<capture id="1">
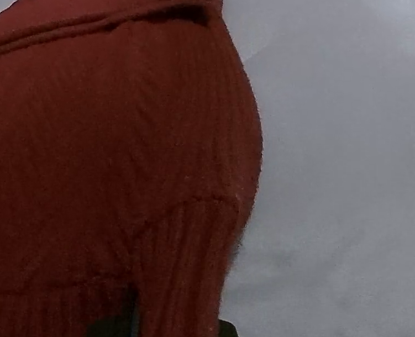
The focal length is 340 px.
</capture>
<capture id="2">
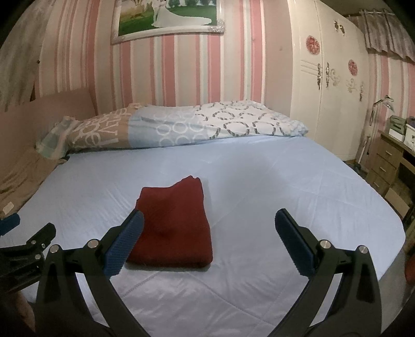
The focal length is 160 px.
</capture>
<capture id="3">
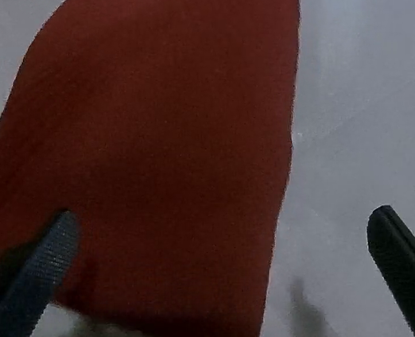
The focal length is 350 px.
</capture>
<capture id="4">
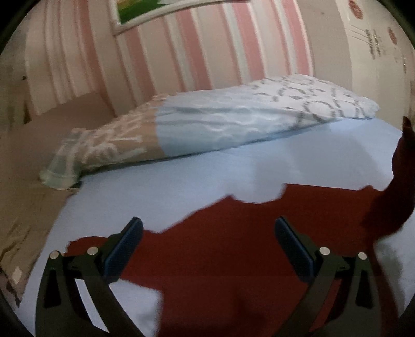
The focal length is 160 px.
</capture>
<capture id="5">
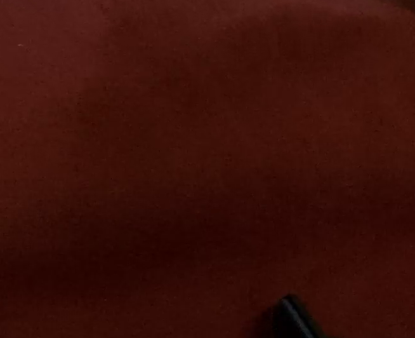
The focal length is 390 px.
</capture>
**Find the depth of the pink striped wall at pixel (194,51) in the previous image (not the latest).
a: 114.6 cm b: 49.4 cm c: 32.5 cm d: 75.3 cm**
a: 114.6 cm

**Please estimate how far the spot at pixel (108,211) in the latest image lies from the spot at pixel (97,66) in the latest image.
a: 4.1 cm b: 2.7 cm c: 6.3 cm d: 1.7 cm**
c: 6.3 cm

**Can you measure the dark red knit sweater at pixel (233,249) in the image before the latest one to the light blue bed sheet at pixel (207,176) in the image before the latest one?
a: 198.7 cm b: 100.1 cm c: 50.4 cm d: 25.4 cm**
d: 25.4 cm

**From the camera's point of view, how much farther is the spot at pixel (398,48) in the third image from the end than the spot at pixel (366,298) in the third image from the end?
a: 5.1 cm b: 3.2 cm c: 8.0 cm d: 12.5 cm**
c: 8.0 cm

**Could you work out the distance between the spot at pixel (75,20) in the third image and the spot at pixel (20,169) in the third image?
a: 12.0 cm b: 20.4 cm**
a: 12.0 cm

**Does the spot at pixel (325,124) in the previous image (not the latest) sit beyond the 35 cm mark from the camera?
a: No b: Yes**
b: Yes

